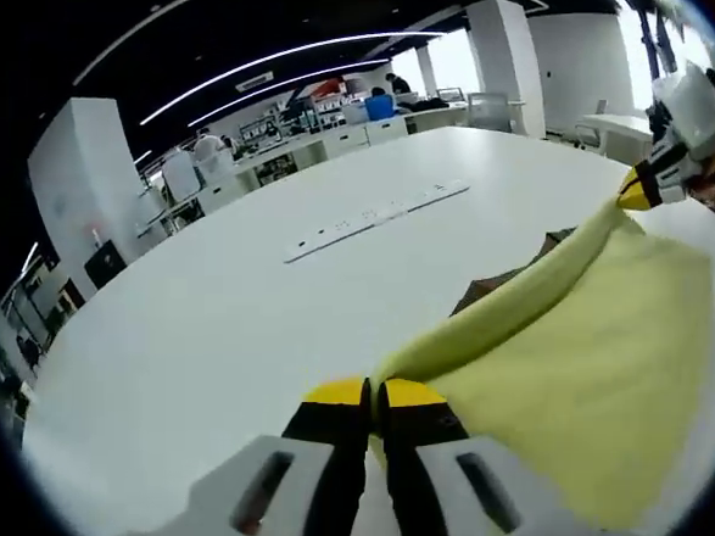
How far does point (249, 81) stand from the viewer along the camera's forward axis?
174.90 inches

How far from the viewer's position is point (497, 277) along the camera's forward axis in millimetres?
194

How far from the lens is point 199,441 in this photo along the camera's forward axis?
0.460 ft

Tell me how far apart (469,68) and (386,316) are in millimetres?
5764

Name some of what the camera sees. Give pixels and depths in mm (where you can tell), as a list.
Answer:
- white table (213,312): 282 mm
- pale yellow garment (580,374)
- brown template (482,288): 188 mm

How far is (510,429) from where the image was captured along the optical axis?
0.318ft

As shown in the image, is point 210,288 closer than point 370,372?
No

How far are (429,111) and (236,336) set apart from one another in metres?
2.665

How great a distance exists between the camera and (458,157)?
0.509 metres

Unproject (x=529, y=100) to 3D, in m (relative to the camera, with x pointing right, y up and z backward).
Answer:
(2.751, 2.765, -2.821)

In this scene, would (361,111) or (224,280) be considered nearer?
(224,280)

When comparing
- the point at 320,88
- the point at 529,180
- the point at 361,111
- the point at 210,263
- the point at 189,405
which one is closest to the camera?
the point at 189,405

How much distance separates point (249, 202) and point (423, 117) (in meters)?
2.642

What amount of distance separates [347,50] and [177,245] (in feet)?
22.006

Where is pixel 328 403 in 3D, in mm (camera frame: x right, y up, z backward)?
(-12, -52, -88)

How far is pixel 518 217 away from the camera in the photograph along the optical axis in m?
0.261

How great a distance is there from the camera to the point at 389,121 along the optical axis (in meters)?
2.094

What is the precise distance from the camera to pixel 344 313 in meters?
0.220
